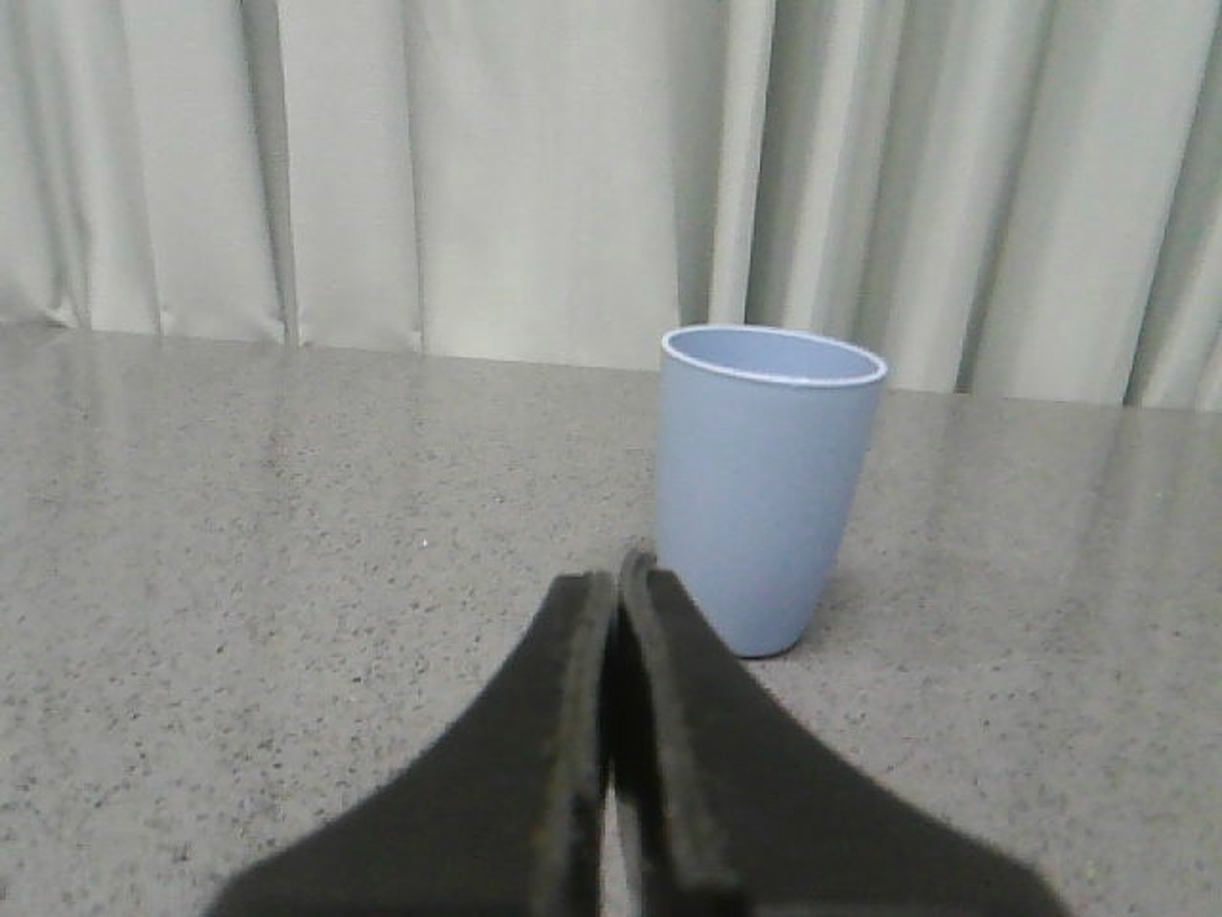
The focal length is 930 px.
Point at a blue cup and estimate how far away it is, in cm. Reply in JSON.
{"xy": [766, 421], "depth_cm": 29.2}
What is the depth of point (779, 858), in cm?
6.0
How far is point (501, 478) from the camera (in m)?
0.473
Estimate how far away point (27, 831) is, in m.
0.228
